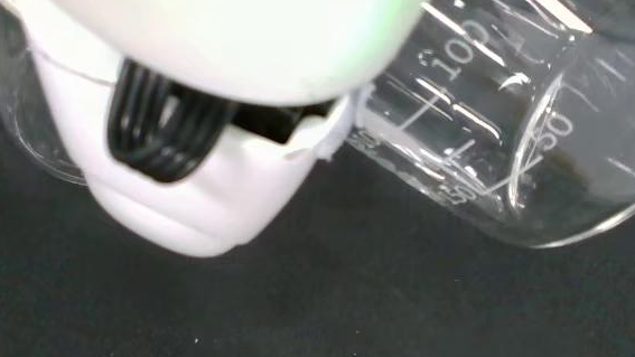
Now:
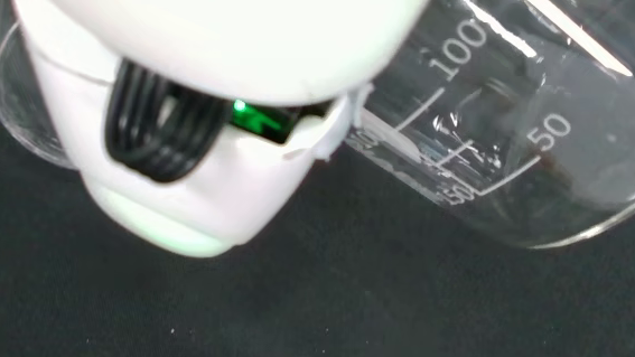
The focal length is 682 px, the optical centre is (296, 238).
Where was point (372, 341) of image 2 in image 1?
[405, 341]
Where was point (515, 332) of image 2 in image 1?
[559, 325]
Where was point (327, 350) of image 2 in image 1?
[358, 353]
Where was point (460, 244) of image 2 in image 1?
[492, 236]
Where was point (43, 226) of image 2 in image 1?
[62, 243]
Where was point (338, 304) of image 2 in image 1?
[367, 305]
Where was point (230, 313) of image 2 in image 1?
[255, 320]
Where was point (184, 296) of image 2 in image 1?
[207, 304]
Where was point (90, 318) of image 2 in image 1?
[113, 331]
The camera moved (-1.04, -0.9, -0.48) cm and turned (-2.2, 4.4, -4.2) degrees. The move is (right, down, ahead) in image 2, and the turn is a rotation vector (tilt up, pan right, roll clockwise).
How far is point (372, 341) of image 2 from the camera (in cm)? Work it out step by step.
In image 1: (405, 341)
Lens distortion: small
Corrected for the turn = (405, 341) rotated by (2.2, -4.4, 4.2) degrees = (345, 319)
Disparity in x = 345 - 372 = -27 px
Pixels from centre = 345 - 296 = 49 px
Depth = (focal length · move right - pixels from centre · move ahead) / disparity = (682 · (-1.04) - 49 · (-0.48)) / (-27) = (-709.28 - (-23.52)) / (-27) = -685.76 / (-27) = 25.4 cm
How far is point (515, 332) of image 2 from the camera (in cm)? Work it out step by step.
In image 1: (559, 325)
Lens distortion: small
Corrected for the turn = (559, 325) rotated by (2.2, -4.4, 4.2) degrees = (494, 313)
Disparity in x = 494 - 515 = -21 px
Pixels from centre = 494 - 296 = 198 px
Depth = (focal length · move right - pixels from centre · move ahead) / disparity = (682 · (-1.04) - 198 · (-0.48)) / (-21) = (-709.28 - (-95.04)) / (-21) = -614.24 / (-21) = 29.2 cm
